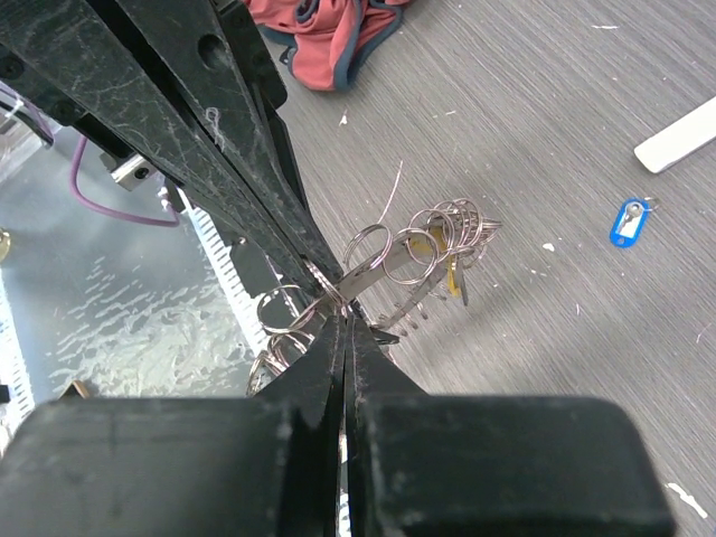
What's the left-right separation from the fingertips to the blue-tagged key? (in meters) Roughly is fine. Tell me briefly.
It's 0.26 metres to the right.

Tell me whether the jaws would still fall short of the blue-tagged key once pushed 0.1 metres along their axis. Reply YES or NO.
YES

